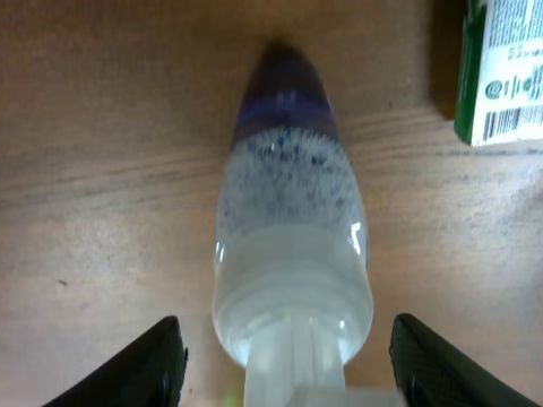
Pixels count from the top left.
<question>camera to the point at (x=289, y=252) distance pls</question>
<answer>3.4 inches</answer>
<question>Tell me how far it is between the point at (x=209, y=249) and the point at (x=404, y=175).</question>
<answer>5.2 inches</answer>
<question>Under 16 inches from the camera, the point at (x=119, y=94)? Write 1 for yes and 0 for no.</question>
<answer>1</answer>
<question>Roughly how far is the point at (x=299, y=126) from the point at (x=114, y=81) in the actual scene?</question>
<answer>5.2 inches</answer>
<question>Check whether the distance from the camera to the point at (x=299, y=126) is below 2 inches. Write 1 for yes and 0 for no.</question>
<answer>0</answer>
<question>What's the depth to the point at (x=404, y=175)?</question>
<answer>8.2 inches</answer>
